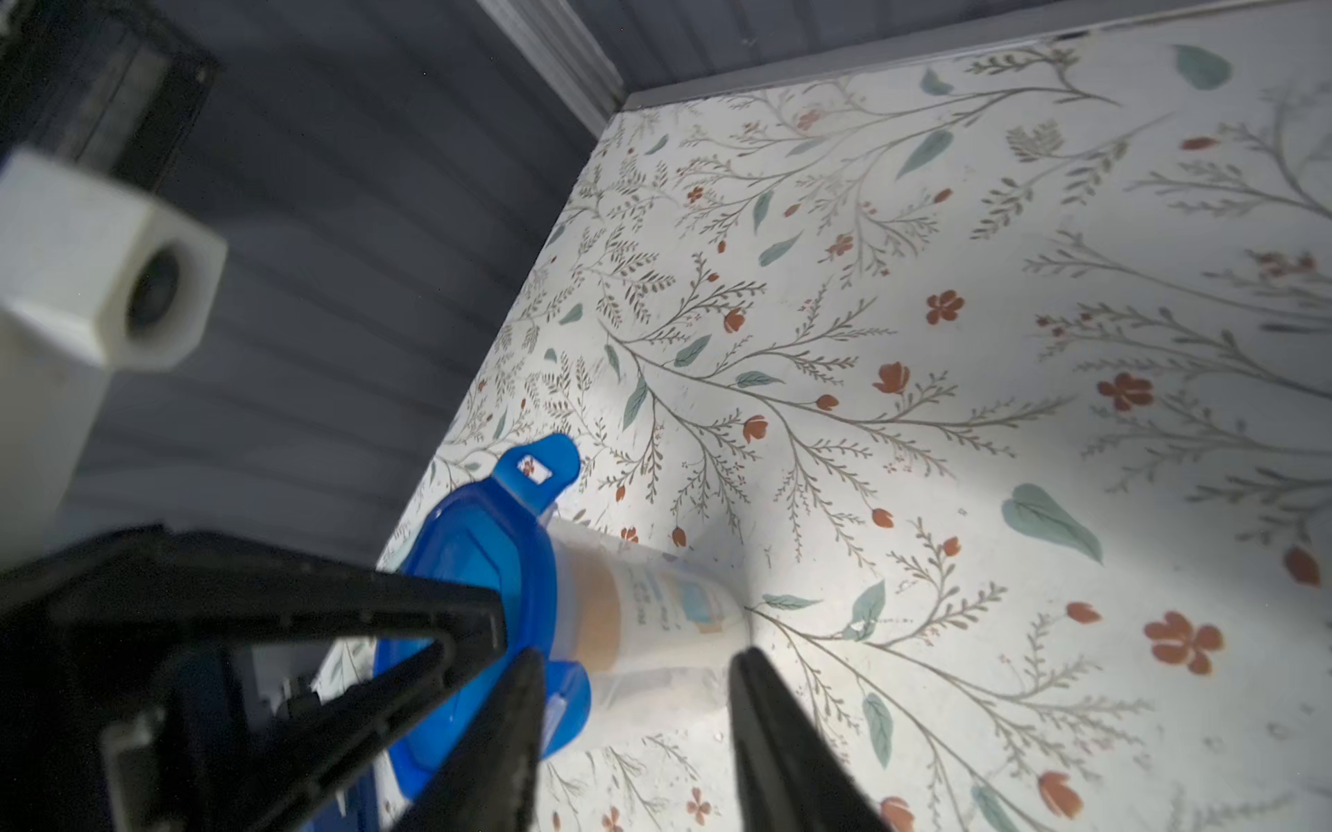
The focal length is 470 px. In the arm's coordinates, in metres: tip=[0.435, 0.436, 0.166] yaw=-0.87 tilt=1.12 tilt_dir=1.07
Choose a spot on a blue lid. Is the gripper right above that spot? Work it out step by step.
Blue lid: at (460, 539)
Where the gripper would land: (855, 690)
Error right in the image ≈ -0.070 m
Error up in the image ≈ 0.036 m
Image right, in the arm's axes = (cos(yaw), sin(yaw)) = (cos(-0.87), sin(-0.87)) = (0.645, -0.764)
Image up, in the arm's axes = (-sin(yaw), cos(yaw)) = (0.764, 0.645)
Move = error right * image right + error up * image up = -0.070 * (0.645, -0.764) + 0.036 * (0.764, 0.645) = (-0.018, 0.077) m
Goal = tip + move = (0.435, 0.436) + (-0.018, 0.077) = (0.417, 0.513) m
Length of the move = sqrt((-0.018)^2 + 0.077^2) = 0.079 m
Lined up (within 0.02 m)? 0.079 >= 0.02, so no
